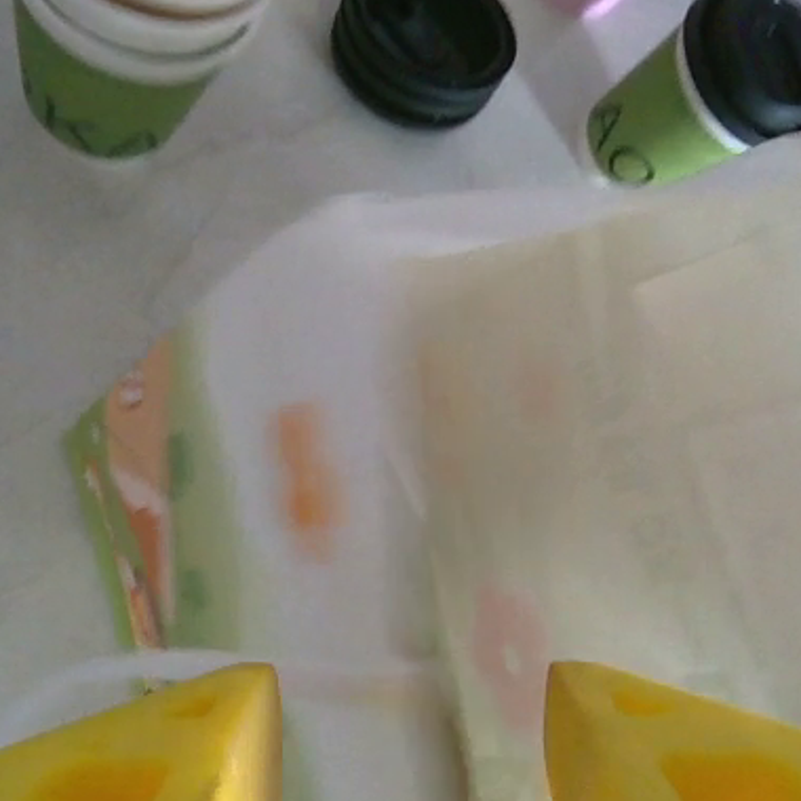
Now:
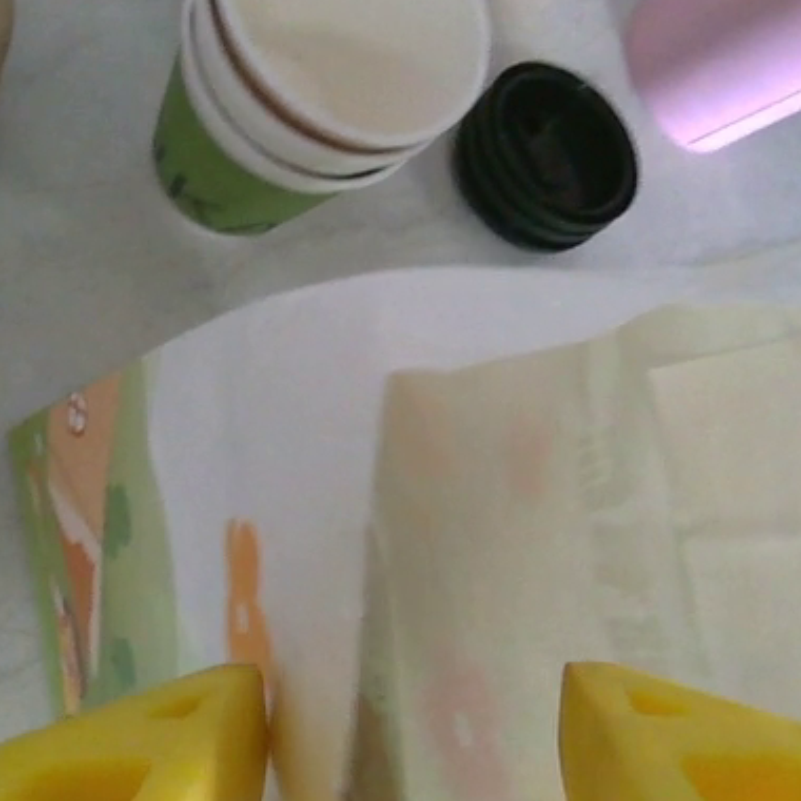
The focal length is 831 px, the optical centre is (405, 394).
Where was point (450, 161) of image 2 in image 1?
[328, 61]
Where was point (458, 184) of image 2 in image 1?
[341, 82]
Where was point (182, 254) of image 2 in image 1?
[76, 187]
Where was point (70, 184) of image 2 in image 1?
out of view
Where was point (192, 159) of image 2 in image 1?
[53, 78]
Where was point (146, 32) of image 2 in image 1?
out of view
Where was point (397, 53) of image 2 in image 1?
out of view
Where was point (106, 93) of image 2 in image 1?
out of view
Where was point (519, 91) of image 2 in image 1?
out of view
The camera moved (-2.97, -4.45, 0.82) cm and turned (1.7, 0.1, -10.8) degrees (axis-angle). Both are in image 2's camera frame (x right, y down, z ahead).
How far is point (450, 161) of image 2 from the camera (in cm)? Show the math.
Same point in image 1: (328, 61)
Lens distortion: small
With the camera's turn undone = (328, 61) rotated by (-1.7, -0.1, 10.8) degrees = (388, 81)
Shift in y = 81 - 161 = -80 px
Pixels from centre = 81 - 394 = -313 px
Depth = (focal length · move down - pixels from centre · move ahead) / shift = (831 · (-4.45) - (-313) · 0.82) / (-80) = (-3697.95 - (-256.66)) / (-80) = -3441.29 / (-80) = 43.0 cm
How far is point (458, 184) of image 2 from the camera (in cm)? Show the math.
Same point in image 1: (341, 82)
Lens distortion: small
With the camera's turn undone = (341, 82) rotated by (-1.7, -0.1, 10.8) degrees = (397, 103)
Shift in y = 103 - 184 = -81 px
Pixels from centre = 103 - 394 = -291 px
Depth = (focal length · move down - pixels from centre · move ahead) / shift = (831 · (-4.45) - (-291) · 0.82) / (-81) = (-3697.95 - (-238.62)) / (-81) = -3459.33 / (-81) = 42.7 cm
